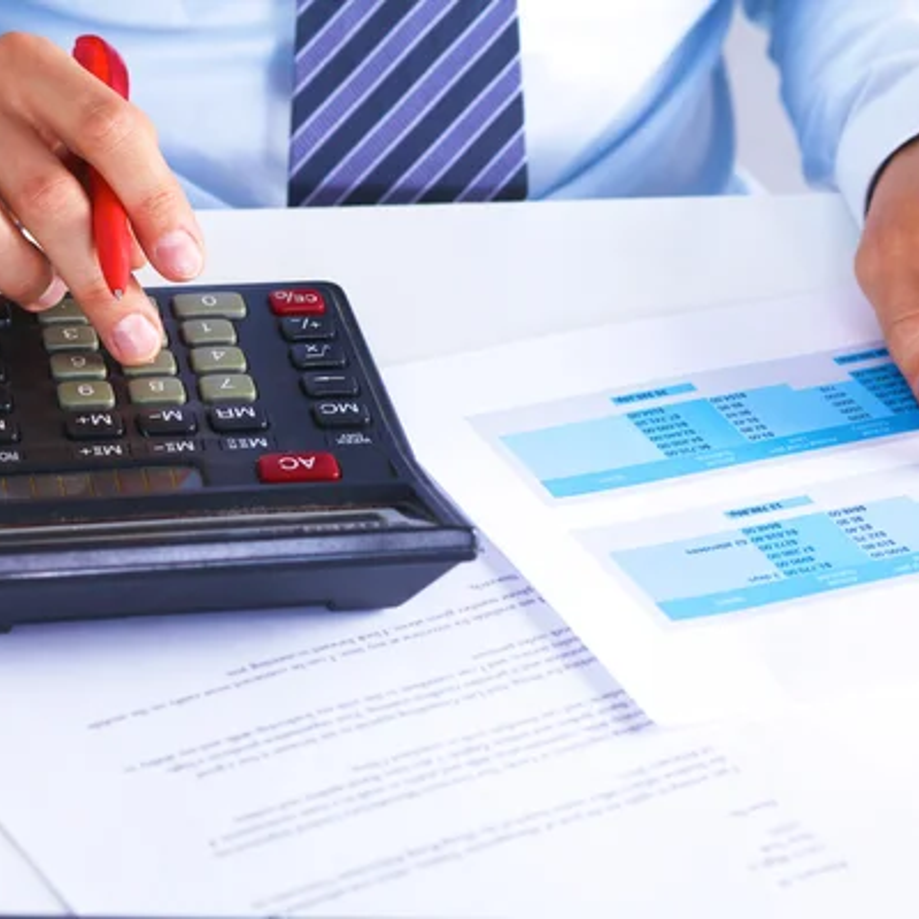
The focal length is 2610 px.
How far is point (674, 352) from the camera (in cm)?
81.1
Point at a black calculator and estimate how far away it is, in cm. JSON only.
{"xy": [138, 462], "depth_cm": 68.0}
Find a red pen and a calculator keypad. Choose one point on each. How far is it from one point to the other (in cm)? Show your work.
Red pen: pixel (97, 184), depth ≈ 73.4 cm
Calculator keypad: pixel (116, 412), depth ≈ 69.9 cm
Offset in the image plane ≈ 6.5 cm
Depth offset = 73.4 - 69.9 = 3.5 cm
Total distance = √(offset in the image plane² + depth offset²) = √(6.5² + 3.5²) = 7.4 cm
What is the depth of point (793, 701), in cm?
65.7
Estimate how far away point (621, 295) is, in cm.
84.7
